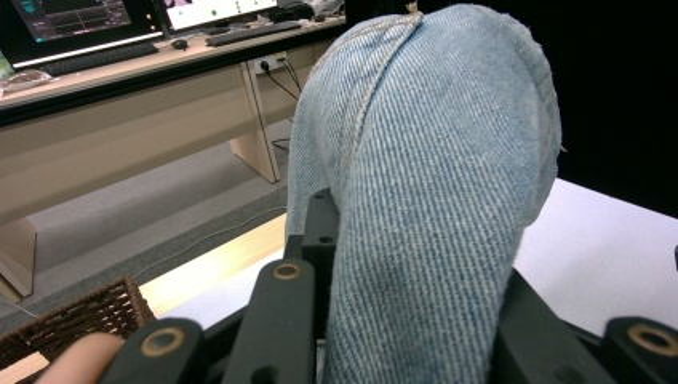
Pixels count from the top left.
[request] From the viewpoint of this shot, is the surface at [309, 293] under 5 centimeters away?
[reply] Nope
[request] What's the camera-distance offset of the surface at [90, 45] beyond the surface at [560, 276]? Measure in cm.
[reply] 111
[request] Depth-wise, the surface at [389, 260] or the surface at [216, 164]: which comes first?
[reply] surface at [389, 260]
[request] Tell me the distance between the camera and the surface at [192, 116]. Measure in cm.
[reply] 164
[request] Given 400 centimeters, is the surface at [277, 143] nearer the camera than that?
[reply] Yep
